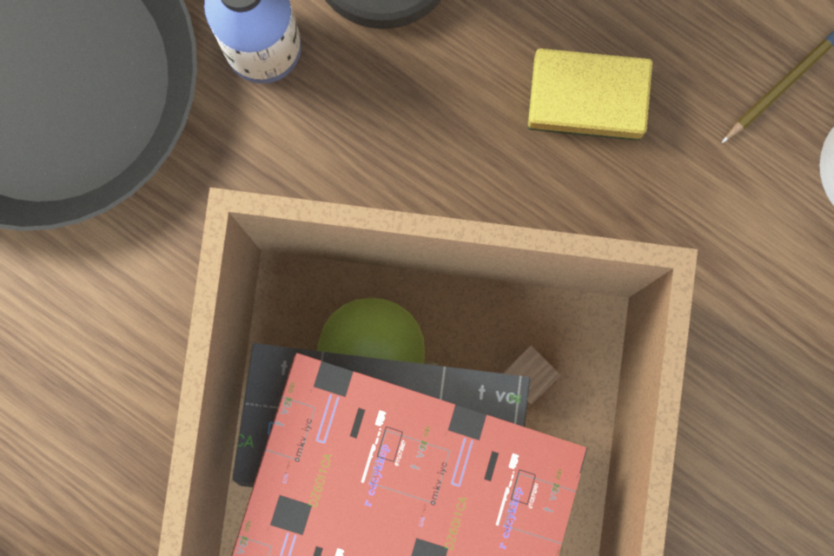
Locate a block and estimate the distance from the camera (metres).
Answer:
(536,371), 1.205 metres

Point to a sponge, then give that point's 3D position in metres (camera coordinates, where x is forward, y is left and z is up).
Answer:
(590,94), at (1.225, -0.126, 0.134)

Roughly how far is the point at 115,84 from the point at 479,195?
28.3 centimetres

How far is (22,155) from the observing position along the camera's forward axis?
4.097ft

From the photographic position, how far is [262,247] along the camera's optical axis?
1.215 meters

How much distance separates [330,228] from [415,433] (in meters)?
0.144

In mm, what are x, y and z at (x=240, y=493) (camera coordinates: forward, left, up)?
(1226, 129, -157)

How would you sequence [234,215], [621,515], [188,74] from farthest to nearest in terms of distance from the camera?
1. [188,74]
2. [621,515]
3. [234,215]

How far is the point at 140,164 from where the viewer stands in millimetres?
1233

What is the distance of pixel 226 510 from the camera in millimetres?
1225

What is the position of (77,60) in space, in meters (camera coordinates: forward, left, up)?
(1.255, 0.253, 0.162)

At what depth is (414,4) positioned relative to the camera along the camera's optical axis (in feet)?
4.029

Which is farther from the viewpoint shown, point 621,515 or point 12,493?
point 12,493

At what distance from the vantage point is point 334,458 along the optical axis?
106.4 cm

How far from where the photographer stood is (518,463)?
1.086m

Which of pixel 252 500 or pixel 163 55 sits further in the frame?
pixel 163 55

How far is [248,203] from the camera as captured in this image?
102.8cm

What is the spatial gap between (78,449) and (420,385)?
28.3 cm

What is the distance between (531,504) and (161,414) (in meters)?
0.306
